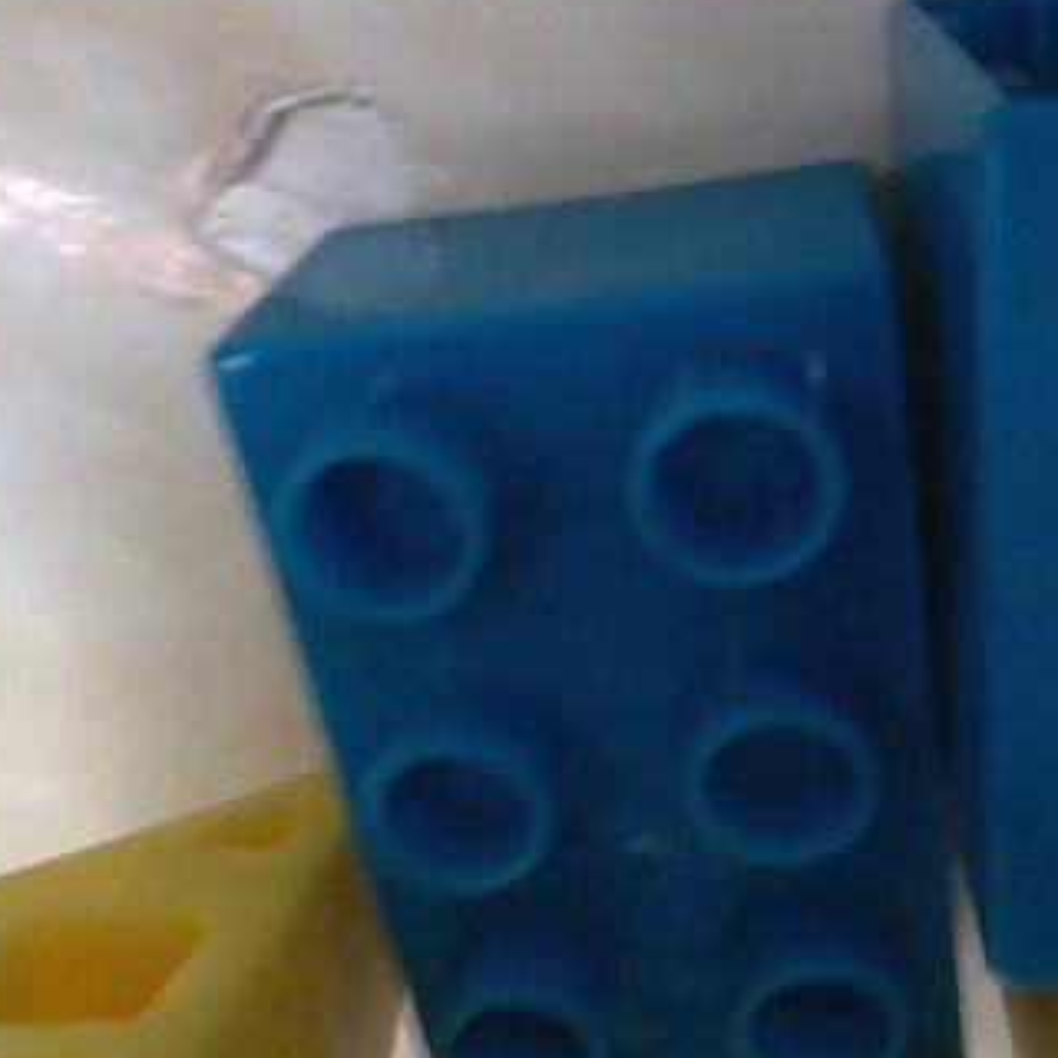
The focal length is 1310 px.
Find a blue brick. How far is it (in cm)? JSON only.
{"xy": [573, 454], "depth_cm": 5.9}
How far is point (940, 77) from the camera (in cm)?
5.3
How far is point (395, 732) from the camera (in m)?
0.065
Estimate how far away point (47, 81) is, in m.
0.074
